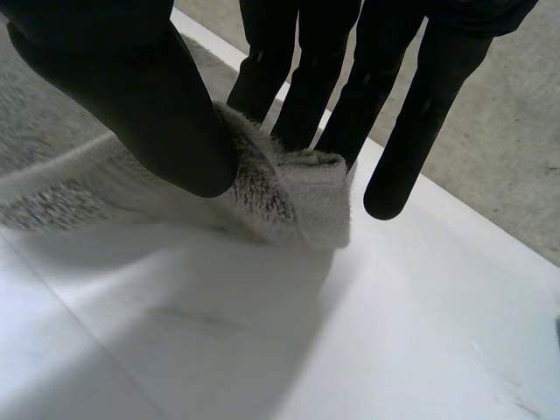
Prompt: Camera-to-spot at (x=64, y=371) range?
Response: ~12.8 centimetres.

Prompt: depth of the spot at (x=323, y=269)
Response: ~23.1 centimetres.

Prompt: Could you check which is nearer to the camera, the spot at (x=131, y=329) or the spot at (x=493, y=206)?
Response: The spot at (x=131, y=329).

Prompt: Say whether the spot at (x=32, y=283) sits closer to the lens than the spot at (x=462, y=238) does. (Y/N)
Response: Y.

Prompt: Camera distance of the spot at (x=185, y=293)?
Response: ~17.2 centimetres.

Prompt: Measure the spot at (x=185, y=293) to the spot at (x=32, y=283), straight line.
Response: ~6.5 centimetres.

